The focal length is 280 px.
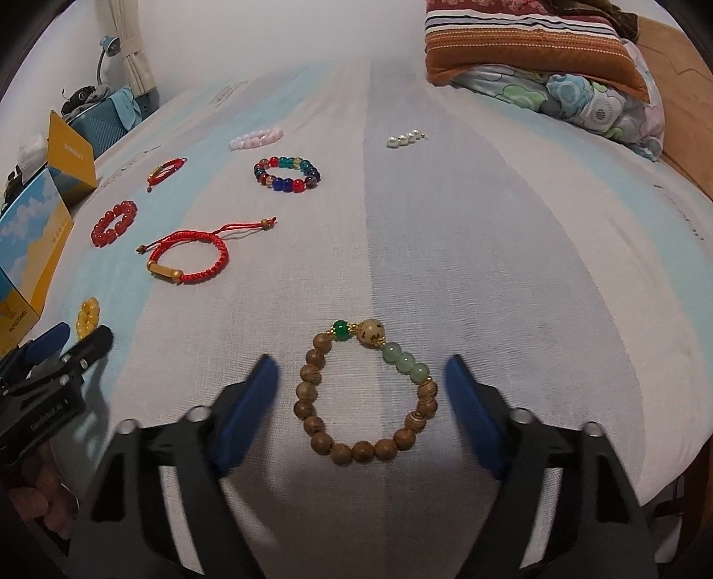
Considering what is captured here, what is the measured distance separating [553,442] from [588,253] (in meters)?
0.16

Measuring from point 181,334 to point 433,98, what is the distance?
628mm

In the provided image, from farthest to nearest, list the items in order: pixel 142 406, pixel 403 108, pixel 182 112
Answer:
pixel 182 112 → pixel 403 108 → pixel 142 406

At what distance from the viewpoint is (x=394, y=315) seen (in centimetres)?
12.8

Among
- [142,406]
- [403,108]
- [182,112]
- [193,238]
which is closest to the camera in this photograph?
[142,406]

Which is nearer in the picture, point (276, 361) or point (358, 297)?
point (276, 361)

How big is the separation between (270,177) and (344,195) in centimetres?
6.8

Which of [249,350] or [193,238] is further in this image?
[193,238]

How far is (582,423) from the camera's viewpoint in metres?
0.08

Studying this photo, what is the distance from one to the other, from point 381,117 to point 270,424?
0.40 m

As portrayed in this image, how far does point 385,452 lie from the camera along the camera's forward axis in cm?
8.7

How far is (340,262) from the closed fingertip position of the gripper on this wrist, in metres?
0.06

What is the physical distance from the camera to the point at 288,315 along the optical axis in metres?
0.13

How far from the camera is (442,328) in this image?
0.12 m

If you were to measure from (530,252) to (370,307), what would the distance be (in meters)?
0.11

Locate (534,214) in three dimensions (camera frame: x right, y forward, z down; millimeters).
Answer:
(132, 177, -59)

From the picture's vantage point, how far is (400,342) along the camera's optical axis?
11.8 cm

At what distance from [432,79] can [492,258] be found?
0.79 metres

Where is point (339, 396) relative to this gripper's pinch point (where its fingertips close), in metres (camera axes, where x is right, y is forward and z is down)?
(-0.011, -0.024, 0.006)

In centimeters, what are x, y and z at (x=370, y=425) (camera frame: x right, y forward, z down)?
(0.3, 9.7, 5.2)

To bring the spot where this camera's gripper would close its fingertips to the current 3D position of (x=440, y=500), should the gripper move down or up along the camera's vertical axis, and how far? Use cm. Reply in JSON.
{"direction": "down", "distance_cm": 4.0}

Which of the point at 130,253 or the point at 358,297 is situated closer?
the point at 358,297

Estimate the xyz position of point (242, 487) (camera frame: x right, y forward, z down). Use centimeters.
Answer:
(-4.8, 7.9, 7.7)

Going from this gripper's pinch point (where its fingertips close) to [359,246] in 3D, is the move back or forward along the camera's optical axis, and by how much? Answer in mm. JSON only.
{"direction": "forward", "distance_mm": 28}

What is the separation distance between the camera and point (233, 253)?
159 millimetres

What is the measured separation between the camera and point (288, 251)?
0.16 meters

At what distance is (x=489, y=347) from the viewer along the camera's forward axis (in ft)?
0.38
